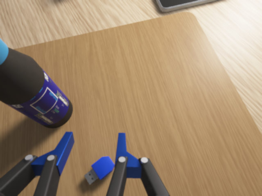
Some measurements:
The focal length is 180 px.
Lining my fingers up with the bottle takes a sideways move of 5.7 cm left.
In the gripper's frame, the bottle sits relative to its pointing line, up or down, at 3.3 cm up.
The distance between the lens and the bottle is 15.8 cm.
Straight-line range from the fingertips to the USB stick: 6.4 cm.
